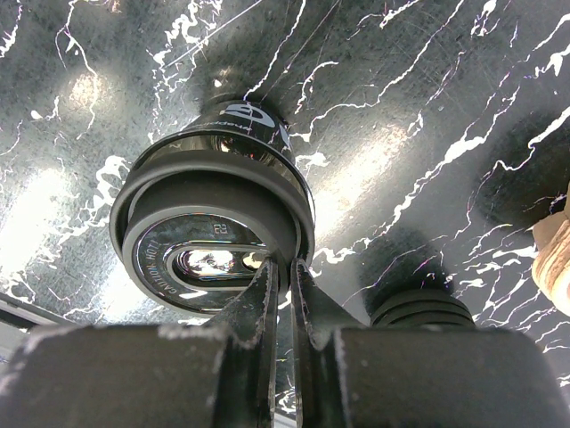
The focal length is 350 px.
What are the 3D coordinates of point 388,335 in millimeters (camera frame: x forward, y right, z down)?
(34, 10, 11)

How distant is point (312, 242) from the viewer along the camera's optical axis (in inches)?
5.99

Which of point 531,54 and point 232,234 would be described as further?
point 531,54

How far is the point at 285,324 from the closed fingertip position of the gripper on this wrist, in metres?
0.215

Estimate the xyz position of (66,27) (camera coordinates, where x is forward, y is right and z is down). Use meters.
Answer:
(0.202, -0.130, -0.112)

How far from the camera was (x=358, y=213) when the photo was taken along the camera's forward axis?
0.272 meters

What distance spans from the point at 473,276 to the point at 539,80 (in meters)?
0.167

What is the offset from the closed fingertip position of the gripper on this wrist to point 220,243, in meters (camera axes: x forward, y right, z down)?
(-0.009, -0.026, -0.009)

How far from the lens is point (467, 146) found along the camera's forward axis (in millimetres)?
240

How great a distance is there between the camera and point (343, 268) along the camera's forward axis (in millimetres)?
304

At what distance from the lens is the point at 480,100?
0.223 m

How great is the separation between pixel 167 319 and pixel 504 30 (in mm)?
355

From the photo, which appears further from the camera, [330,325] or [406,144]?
[406,144]

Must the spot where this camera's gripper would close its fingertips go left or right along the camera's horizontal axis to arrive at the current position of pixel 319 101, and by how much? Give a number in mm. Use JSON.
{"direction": "right", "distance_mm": 22}

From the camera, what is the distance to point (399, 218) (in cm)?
27.5

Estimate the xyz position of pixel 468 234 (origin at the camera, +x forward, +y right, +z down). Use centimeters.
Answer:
(28.2, 14.7, 1.3)

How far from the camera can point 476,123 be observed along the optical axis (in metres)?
0.231

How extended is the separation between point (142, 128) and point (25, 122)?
0.080m

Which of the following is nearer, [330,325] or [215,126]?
[330,325]

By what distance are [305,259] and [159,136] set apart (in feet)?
0.483

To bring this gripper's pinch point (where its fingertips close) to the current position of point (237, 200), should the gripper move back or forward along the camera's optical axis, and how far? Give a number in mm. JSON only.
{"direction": "back", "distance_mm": 21}

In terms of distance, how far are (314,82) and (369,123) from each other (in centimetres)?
4.5

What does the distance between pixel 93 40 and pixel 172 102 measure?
0.179ft

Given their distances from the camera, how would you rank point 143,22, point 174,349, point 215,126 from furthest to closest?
1. point 143,22
2. point 215,126
3. point 174,349

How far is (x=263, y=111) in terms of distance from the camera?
8.48 inches

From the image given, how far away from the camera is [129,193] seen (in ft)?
0.446

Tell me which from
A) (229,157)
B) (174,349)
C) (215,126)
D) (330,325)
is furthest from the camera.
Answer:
(215,126)
